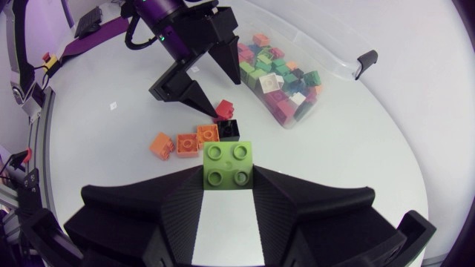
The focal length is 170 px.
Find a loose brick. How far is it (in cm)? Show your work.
Location: (185, 142)
Edge pixels: (187, 133), (187, 157)
Size in the image = 157 - 133 = 24 px
True size ≈ 3.6 cm
Depth = focal length · true size / size in the image = 170 · 3.6 / 24 = 25.5 cm
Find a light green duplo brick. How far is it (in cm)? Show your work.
Location: (228, 165)
Edge pixels: (203, 166), (252, 164)
Size in the image = √((252 - 203)² + (166 - 164)²) = 49 px
True size ≈ 2.9 cm
Depth = focal length · true size / size in the image = 170 · 2.9 / 49 = 10.1 cm
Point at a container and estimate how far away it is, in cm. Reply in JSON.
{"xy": [349, 74], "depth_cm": 13.9}
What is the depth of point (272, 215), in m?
0.063
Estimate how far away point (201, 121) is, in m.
0.291
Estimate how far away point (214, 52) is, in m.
0.253
